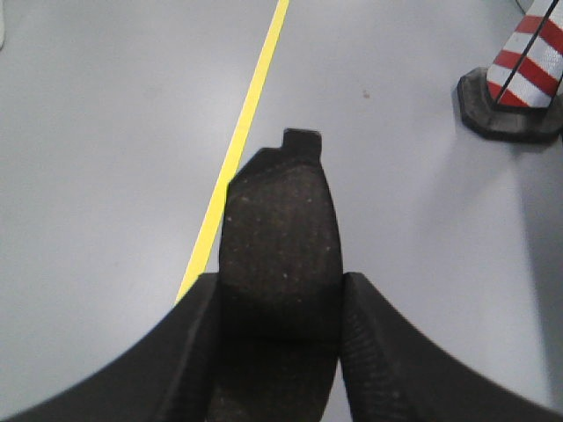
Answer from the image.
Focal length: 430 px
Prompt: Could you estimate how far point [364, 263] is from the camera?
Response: around 130 cm

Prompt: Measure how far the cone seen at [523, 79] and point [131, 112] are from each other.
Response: around 142 cm

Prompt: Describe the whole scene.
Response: The view looks down on a plain grey floor crossed by a yellow line. A dark gripper reaches in from the bottom, and a red-and-white striped object on a black base stands at the top right. A small part of something white shows at the top left edge.

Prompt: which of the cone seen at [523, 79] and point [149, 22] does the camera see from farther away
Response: point [149, 22]

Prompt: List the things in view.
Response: dark gripper, grey floor, yellow line, striped object on black base, white object at the edge

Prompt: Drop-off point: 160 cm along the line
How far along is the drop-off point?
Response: 160 cm

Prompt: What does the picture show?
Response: A dark gripper is seen over a smooth grey floor with a yellow line and part of a red-and-white striped object on a black base.

